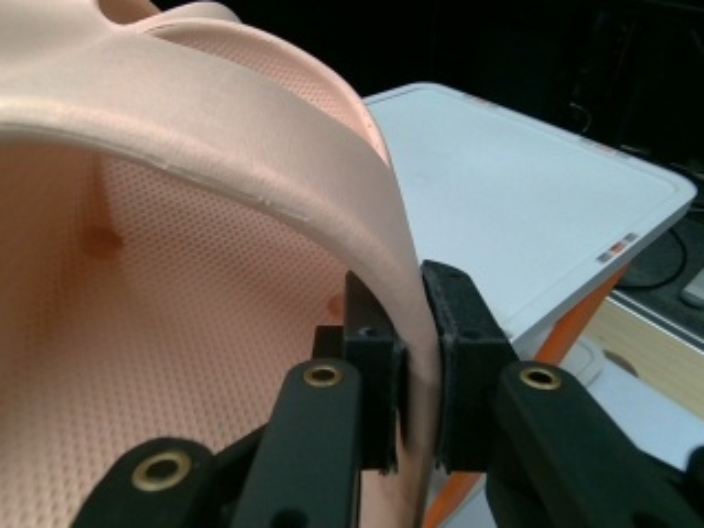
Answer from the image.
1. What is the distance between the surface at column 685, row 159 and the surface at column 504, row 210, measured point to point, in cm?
approximately 213.9 centimeters
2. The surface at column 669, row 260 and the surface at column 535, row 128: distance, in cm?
approximately 148.5 centimeters
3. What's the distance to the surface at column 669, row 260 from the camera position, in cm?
approximately 153.7 centimeters
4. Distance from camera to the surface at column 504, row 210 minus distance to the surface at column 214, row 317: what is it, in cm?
approximately 11.1 centimeters
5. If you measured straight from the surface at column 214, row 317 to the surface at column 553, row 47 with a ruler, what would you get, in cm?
approximately 151.3 centimeters
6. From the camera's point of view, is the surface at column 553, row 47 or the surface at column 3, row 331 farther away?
the surface at column 553, row 47
